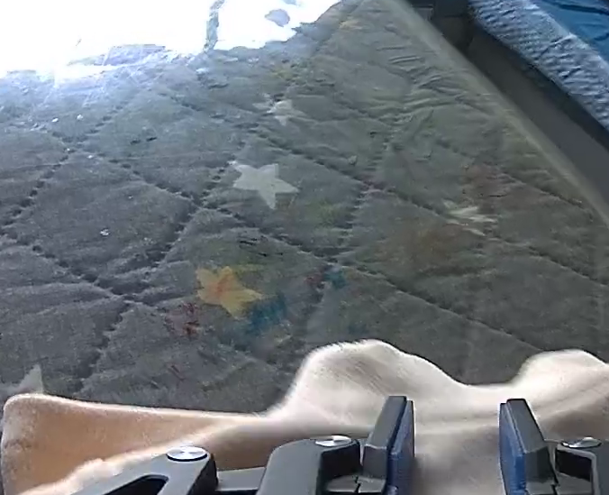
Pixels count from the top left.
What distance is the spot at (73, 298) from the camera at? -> 8.1 inches
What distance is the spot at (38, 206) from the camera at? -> 9.0 inches
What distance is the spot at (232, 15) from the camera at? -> 14.4 inches
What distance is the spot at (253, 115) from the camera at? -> 11.8 inches
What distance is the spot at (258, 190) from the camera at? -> 10.4 inches
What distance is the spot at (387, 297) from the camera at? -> 9.4 inches
